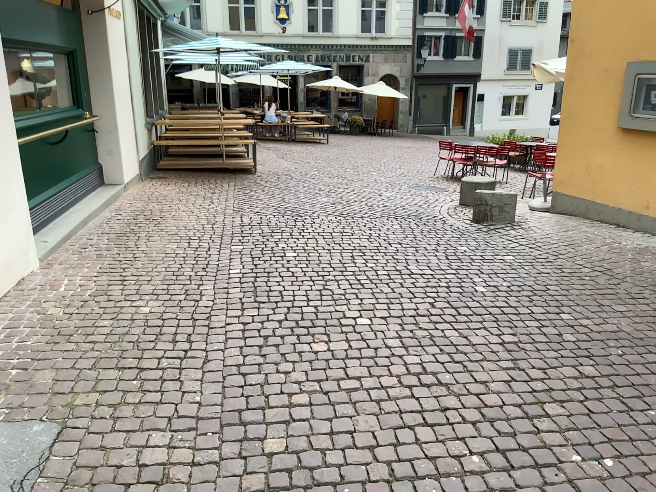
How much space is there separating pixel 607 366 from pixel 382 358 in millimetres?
1268

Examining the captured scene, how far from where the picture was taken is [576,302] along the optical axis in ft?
13.4

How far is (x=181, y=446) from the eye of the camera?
7.69ft

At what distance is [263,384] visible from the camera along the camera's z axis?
285 centimetres

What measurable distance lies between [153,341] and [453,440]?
1872 mm

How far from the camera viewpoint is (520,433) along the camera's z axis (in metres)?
2.44

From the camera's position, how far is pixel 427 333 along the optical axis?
3.48 metres

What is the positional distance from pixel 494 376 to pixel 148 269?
2.94 meters

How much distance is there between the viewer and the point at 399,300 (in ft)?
13.3

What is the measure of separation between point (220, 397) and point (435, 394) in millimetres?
1082

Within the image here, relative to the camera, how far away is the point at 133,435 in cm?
240

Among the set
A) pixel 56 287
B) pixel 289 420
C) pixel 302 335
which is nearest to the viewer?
pixel 289 420

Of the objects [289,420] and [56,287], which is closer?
[289,420]

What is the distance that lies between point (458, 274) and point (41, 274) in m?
3.41

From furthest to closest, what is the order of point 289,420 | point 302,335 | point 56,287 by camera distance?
point 56,287, point 302,335, point 289,420

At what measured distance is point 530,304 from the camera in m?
4.01

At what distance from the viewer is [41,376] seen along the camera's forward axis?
2.82 meters

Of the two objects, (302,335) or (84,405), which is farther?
(302,335)

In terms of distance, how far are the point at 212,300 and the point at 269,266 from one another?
2.78 feet

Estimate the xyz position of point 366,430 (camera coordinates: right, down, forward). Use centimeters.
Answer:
(20, 83, 246)

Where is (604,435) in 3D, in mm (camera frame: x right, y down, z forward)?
(1262, 846, 2439)

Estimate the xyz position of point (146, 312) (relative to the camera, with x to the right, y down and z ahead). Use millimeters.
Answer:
(-1204, 453, 3723)

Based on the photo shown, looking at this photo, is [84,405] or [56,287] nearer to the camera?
[84,405]
